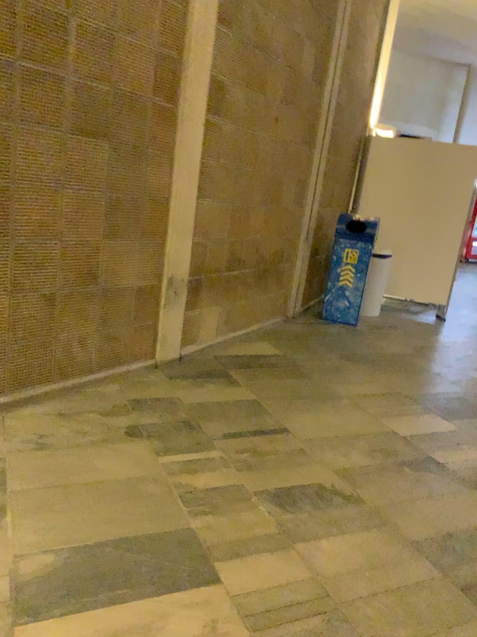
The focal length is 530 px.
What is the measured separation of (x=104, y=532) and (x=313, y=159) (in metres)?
3.83

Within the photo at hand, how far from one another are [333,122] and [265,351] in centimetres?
242

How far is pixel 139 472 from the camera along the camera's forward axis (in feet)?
7.11

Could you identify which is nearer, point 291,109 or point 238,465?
point 238,465

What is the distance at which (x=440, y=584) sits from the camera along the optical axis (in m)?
1.76

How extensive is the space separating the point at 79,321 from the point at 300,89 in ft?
8.80

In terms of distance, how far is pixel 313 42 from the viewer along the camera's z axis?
426 cm

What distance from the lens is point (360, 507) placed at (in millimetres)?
2137

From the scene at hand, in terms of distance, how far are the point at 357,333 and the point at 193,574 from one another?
356cm

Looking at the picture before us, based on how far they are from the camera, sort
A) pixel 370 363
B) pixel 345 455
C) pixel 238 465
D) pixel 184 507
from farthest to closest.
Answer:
pixel 370 363 → pixel 345 455 → pixel 238 465 → pixel 184 507

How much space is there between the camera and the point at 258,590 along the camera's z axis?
5.32ft

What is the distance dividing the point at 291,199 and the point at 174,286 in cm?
170

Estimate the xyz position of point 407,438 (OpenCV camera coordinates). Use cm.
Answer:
(91, 68, 283)

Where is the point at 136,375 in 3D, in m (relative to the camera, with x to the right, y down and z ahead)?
(-0.61, 0.39, 3.19)

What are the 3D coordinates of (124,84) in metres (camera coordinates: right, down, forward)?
(-0.58, -1.15, 2.67)

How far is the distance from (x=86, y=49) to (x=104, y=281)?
1.14 meters

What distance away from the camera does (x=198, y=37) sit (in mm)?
2949

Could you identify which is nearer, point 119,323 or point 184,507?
point 184,507

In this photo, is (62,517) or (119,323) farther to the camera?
(119,323)

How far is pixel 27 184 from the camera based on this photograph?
2.39 m

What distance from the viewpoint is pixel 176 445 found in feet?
8.00

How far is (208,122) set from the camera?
10.7 ft

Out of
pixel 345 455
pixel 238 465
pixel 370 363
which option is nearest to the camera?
pixel 238 465
